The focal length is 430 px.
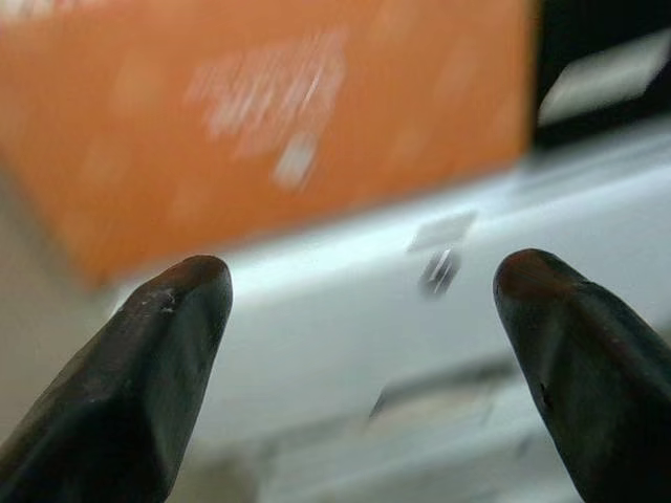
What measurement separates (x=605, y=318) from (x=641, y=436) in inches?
0.67

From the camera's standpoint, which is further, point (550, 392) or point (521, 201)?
point (521, 201)

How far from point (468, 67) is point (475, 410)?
29.3 centimetres

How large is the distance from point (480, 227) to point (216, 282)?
0.22 metres

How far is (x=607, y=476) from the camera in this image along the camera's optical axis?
6.3cm

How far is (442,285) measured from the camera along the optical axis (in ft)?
0.93

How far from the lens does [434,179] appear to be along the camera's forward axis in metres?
0.26

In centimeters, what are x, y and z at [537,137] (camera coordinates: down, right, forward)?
(-6.7, 11.7, 24.9)

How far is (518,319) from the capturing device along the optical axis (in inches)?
3.47

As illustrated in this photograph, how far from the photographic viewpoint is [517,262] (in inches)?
3.75

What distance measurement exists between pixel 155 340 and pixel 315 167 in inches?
7.45

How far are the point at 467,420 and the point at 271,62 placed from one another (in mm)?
343

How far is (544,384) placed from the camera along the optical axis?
78 millimetres

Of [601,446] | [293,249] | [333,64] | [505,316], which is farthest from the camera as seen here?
[293,249]

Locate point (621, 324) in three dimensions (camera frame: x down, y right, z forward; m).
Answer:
(0.011, 0.043, 0.064)

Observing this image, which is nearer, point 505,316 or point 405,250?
point 505,316

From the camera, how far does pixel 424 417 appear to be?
0.38 meters

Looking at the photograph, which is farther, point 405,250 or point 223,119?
point 405,250

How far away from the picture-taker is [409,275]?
0.903 feet

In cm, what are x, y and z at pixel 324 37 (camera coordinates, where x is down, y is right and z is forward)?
(-10.4, -0.6, 20.6)

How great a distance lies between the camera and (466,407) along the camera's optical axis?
0.38 meters

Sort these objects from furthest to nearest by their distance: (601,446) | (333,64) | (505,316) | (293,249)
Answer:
(293,249) > (333,64) > (505,316) > (601,446)
